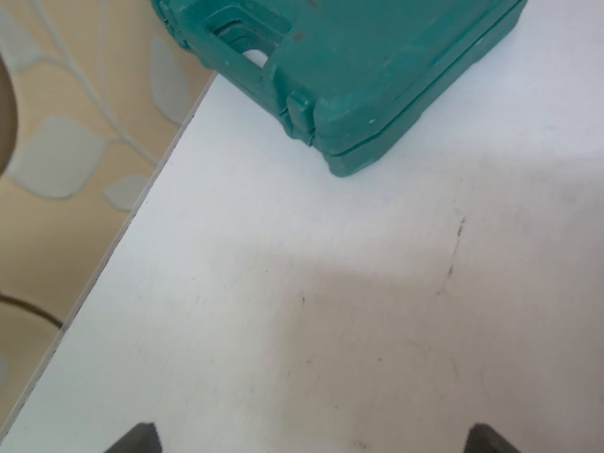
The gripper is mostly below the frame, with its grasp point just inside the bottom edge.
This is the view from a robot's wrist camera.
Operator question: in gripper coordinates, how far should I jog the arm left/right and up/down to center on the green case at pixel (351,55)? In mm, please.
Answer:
right 21mm; up 104mm
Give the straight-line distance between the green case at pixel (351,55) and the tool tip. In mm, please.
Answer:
around 173mm
